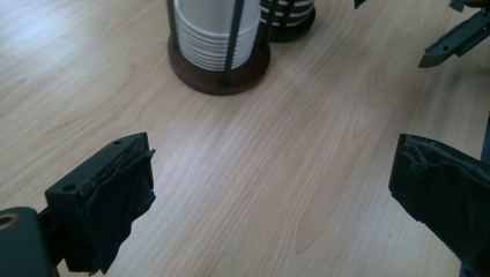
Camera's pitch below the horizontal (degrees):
63
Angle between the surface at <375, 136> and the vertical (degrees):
90
